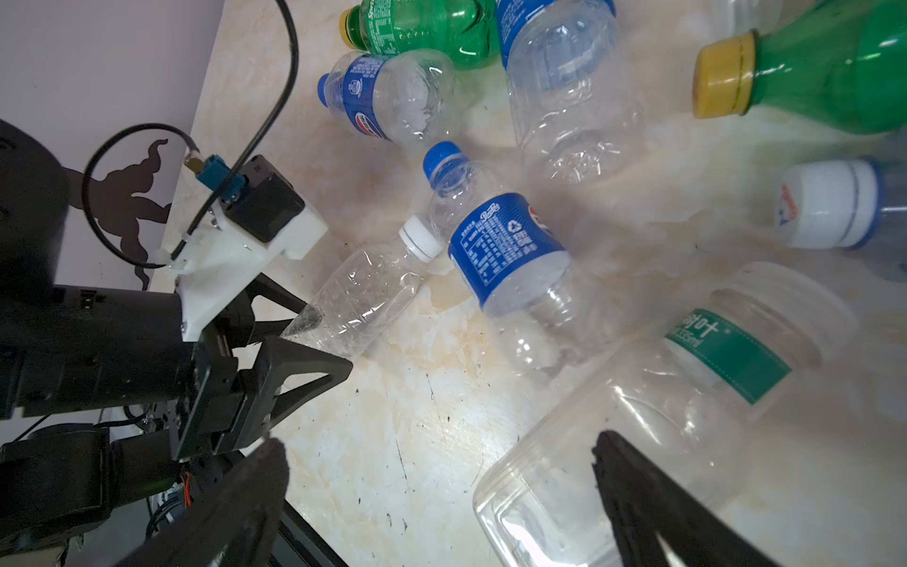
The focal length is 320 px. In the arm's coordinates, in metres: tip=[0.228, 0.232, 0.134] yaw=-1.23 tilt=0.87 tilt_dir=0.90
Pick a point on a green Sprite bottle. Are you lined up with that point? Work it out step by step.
Green Sprite bottle: pixel (385, 26)
Spot straight below the gripper: (541, 398)
Gap right in the picture ≈ -0.079 m
Gap up in the picture ≈ 0.247 m
Picture right, in the arm's axes = (cos(yaw), sin(yaw)) = (cos(-1.23), sin(-1.23)) = (0.334, -0.942)
Picture up, in the arm's axes = (-sin(yaw), cos(yaw)) = (0.942, 0.334)
Move = gap right · picture right + gap up · picture up = -0.079 · (0.334, -0.942) + 0.247 · (0.942, 0.334) = (0.206, 0.157) m
New position = tip + move = (0.228, 0.232) + (0.206, 0.157) = (0.434, 0.389) m
Length of the move = √(0.206² + 0.157²) = 0.259 m
Lined up (within 0.02 m)? 0.259 ≥ 0.02, so no
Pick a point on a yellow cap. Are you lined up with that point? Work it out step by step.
Yellow cap: pixel (725, 64)
Spot straight below the gripper: (541, 398)
Gap right in the picture ≈ 0.101 m
Gap up in the picture ≈ 0.138 m
Picture right, in the arm's axes = (cos(yaw), sin(yaw)) = (cos(-1.23), sin(-1.23)) = (0.334, -0.942)
Picture up, in the arm's axes = (-sin(yaw), cos(yaw)) = (0.942, 0.334)
Move = gap right · picture right + gap up · picture up = 0.101 · (0.334, -0.942) + 0.138 · (0.942, 0.334) = (0.164, -0.049) m
New position = tip + move = (0.228, 0.232) + (0.164, -0.049) = (0.392, 0.183) m
Length of the move = √(0.164² + (-0.049)²) = 0.171 m
Lined up (within 0.02 m)? 0.171 ≥ 0.02, so no
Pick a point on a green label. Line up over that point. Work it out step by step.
Green label: pixel (719, 343)
Spot straight below the gripper: (541, 398)
Gap right in the picture ≈ 0.082 m
Gap up in the picture ≈ 0.029 m
Picture right, in the arm's axes = (cos(yaw), sin(yaw)) = (cos(-1.23), sin(-1.23)) = (0.334, -0.942)
Picture up, in the arm's axes = (-sin(yaw), cos(yaw)) = (0.942, 0.334)
Move = gap right · picture right + gap up · picture up = 0.082 · (0.334, -0.942) + 0.029 · (0.942, 0.334) = (0.055, -0.068) m
New position = tip + move = (0.228, 0.232) + (0.055, -0.068) = (0.283, 0.164) m
Length of the move = √(0.055² + (-0.068)²) = 0.087 m
Lined up before moving (within 0.02 m)? 0.087 ≥ 0.02, so no
